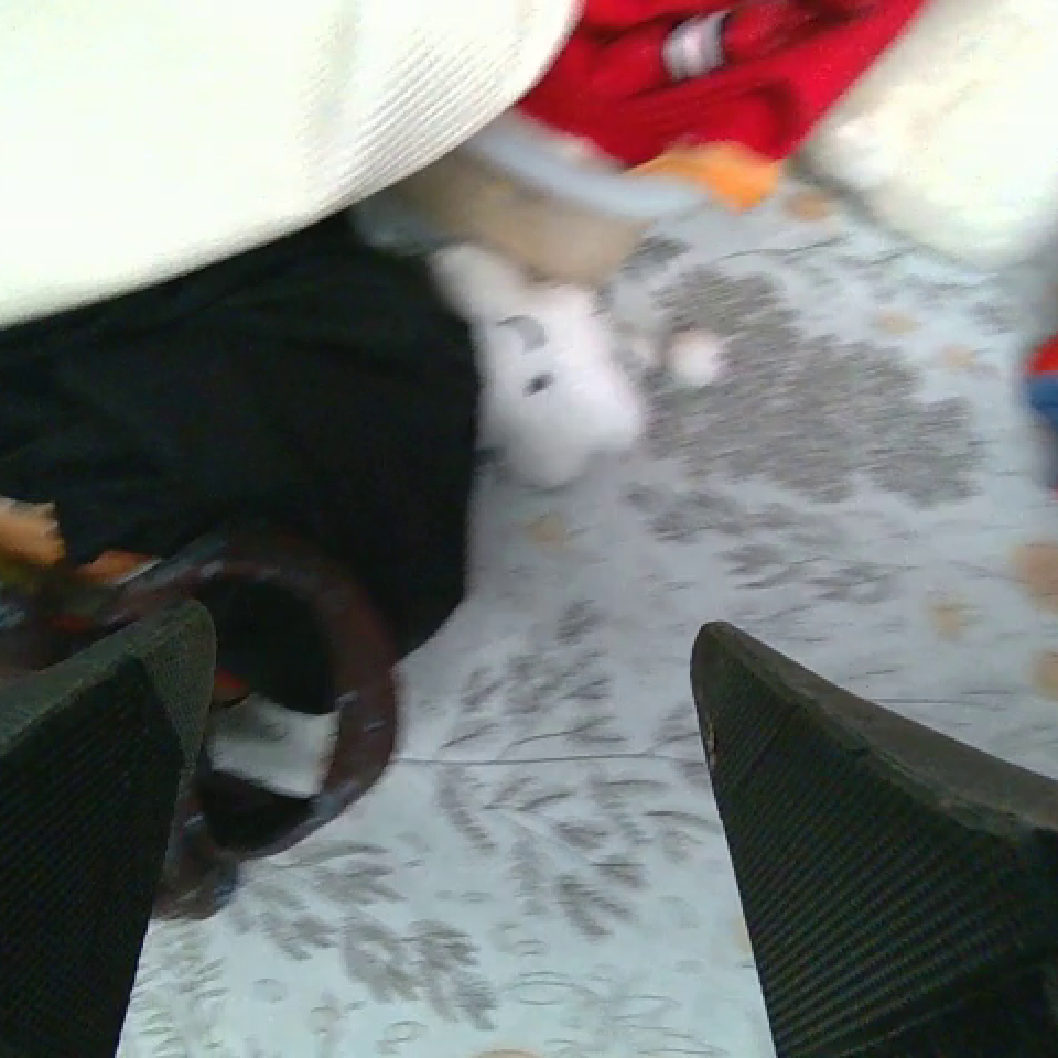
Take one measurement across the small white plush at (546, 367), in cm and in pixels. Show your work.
Physical size ≈ 7.1 cm
Edges: (518, 269), (577, 474)
Apparent size = √((577 - 518)² + (474 - 269)²) = 213 px
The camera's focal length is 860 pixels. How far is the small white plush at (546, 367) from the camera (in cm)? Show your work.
Depth = focal length · physical size / apparent size = 860 · 7.1 / 213 = 28.7 cm
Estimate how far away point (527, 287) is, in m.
0.275
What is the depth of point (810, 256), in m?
0.355
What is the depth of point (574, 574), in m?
0.296
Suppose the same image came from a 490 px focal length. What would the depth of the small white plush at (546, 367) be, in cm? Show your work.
Depth = focal length · physical size / apparent size = 490 · 7.1 / 213 = 16.3 cm
